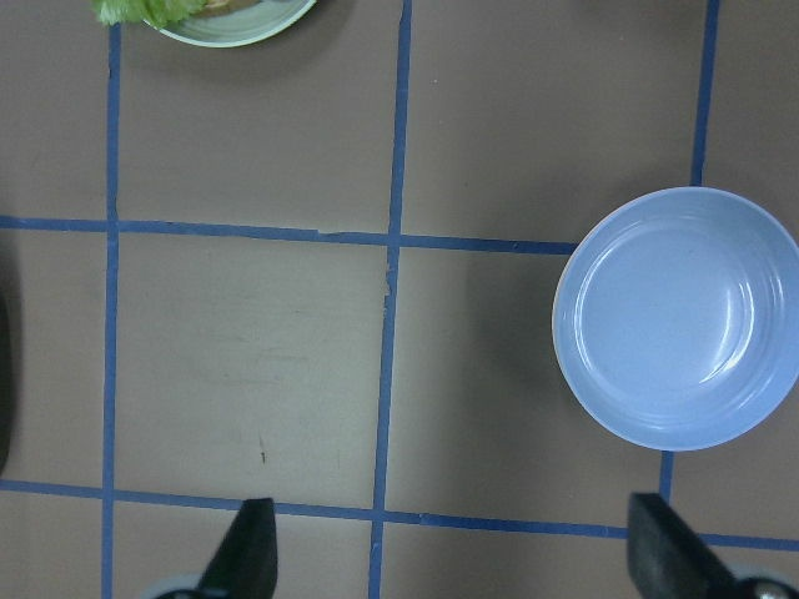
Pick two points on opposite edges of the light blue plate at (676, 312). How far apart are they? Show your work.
Actual size ≈ 20.5 cm
Edge pixels: (676, 189), (676, 449)
Apparent size = 449 − 189 = 260 px
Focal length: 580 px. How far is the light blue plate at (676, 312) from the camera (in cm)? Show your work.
Depth = focal length × actual size ÷ apparent size = 580 × 20.5 ÷ 260 = 45.7 cm
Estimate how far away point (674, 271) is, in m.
0.468
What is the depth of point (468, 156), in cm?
47.7
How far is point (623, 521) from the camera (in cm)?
49.5
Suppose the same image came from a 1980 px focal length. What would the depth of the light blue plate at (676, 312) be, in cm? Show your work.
Depth = focal length × actual size ÷ apparent size = 1980 × 20.5 ÷ 260 = 156.1 cm
